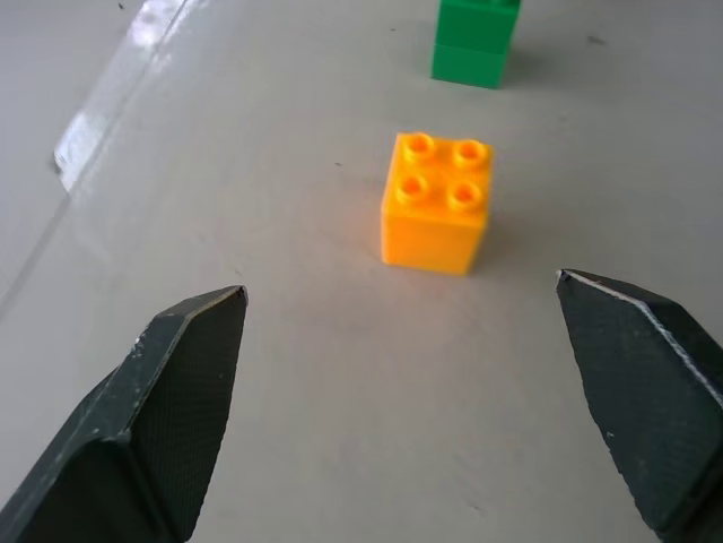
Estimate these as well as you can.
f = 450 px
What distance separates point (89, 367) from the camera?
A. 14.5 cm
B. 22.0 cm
A.
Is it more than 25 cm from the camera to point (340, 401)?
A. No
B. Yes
A.
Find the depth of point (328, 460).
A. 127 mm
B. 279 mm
A.
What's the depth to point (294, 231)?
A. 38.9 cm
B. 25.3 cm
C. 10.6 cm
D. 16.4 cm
D.
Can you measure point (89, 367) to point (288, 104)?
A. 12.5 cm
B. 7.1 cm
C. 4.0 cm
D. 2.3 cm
A.
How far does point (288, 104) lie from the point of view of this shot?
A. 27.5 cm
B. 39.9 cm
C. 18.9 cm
C.
